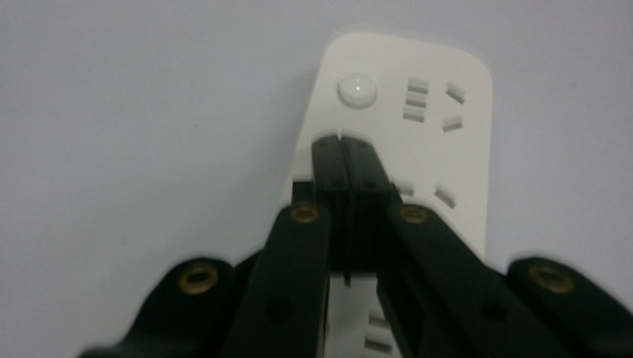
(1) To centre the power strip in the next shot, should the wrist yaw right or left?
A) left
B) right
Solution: B
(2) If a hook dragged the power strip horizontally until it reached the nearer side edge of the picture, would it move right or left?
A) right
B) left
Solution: A
